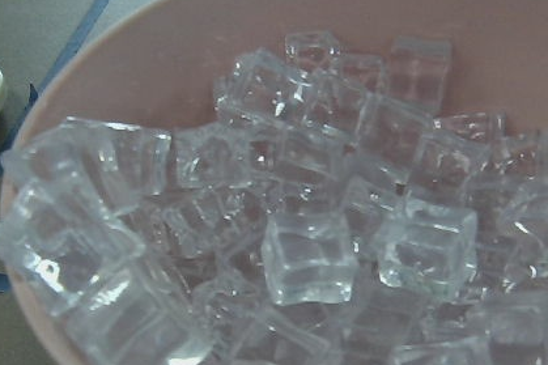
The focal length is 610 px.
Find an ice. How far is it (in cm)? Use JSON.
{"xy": [309, 258], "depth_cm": 17.5}
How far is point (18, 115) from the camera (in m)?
0.336
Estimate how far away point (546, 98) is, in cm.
22.1
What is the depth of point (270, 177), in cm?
20.7
